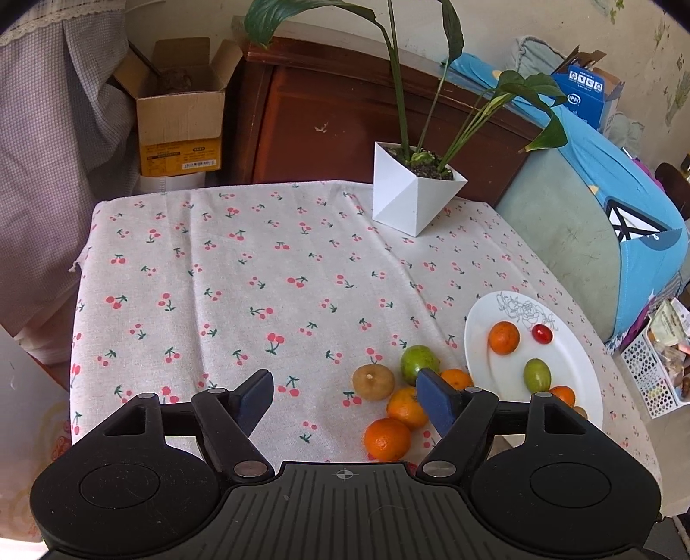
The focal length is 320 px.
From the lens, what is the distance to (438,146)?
1.305 feet

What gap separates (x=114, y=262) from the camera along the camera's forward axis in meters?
0.22

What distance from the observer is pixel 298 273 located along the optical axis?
11.13 inches

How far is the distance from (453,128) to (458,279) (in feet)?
0.69

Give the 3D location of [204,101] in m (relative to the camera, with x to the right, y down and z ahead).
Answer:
(-0.191, -0.264, 0.344)

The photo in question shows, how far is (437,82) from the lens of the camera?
0.29 meters

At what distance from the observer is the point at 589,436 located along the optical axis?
2.36 inches

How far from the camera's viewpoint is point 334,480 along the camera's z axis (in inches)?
2.25

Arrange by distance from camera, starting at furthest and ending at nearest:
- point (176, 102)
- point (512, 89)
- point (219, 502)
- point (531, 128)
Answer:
point (531, 128)
point (176, 102)
point (512, 89)
point (219, 502)

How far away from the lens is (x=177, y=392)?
0.583 feet

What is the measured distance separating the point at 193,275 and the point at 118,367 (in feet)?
0.33

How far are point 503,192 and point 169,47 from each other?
0.72m

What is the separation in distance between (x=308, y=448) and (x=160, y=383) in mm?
104

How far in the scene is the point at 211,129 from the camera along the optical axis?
14.79 inches

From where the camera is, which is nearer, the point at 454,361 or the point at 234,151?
the point at 454,361

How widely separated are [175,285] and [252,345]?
81 mm

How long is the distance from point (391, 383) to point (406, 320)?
83 millimetres

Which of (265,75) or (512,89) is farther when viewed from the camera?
(265,75)

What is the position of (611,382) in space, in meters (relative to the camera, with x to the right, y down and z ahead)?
(0.361, 0.116, 0.316)

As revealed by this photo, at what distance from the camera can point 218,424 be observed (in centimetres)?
7.6

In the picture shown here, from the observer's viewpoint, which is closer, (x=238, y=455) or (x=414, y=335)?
(x=238, y=455)

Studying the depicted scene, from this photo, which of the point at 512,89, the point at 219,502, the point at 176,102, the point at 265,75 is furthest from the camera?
the point at 176,102

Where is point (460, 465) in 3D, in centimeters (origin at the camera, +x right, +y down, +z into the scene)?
(2.5, 3.7, 6.1)
